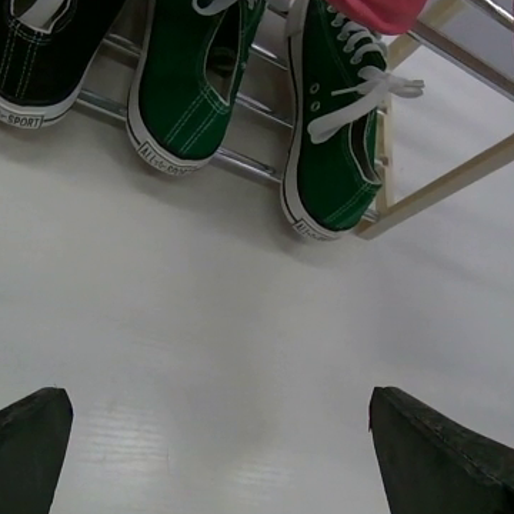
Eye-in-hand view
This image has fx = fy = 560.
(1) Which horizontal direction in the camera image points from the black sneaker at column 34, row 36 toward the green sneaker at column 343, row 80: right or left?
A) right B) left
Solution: A) right
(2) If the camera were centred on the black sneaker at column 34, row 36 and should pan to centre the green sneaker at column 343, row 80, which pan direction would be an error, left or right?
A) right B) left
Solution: B) left
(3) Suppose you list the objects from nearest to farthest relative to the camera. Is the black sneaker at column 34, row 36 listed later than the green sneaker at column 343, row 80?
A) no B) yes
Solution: A) no
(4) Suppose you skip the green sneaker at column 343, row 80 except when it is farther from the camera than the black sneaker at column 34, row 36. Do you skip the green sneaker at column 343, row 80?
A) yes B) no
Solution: B) no
